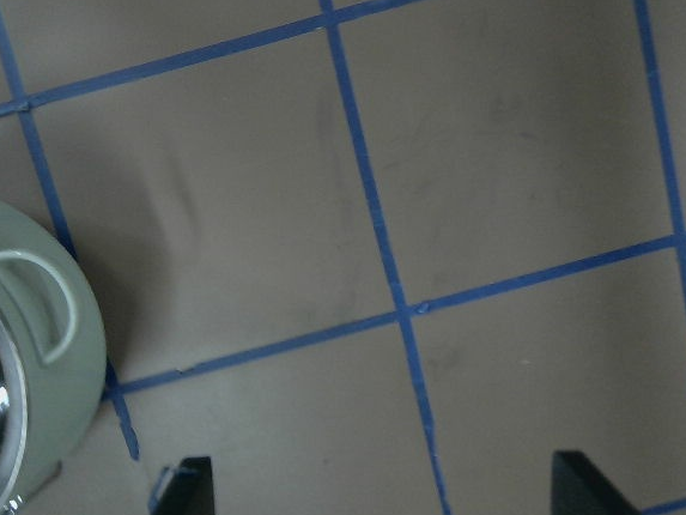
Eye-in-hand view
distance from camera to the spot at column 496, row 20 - 43 centimetres
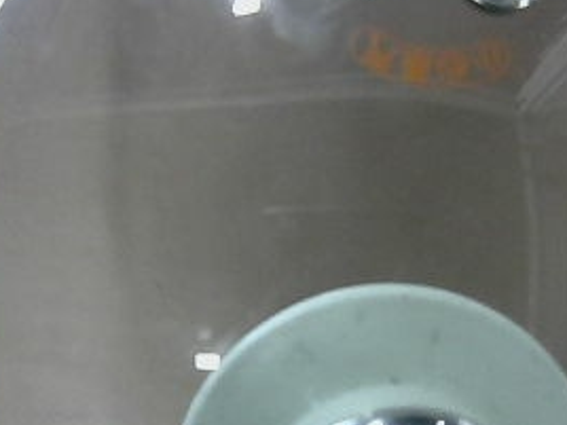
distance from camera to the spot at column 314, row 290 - 35 centimetres
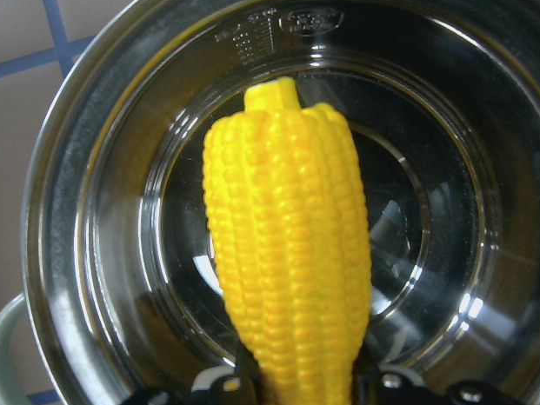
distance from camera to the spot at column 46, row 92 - 29 centimetres
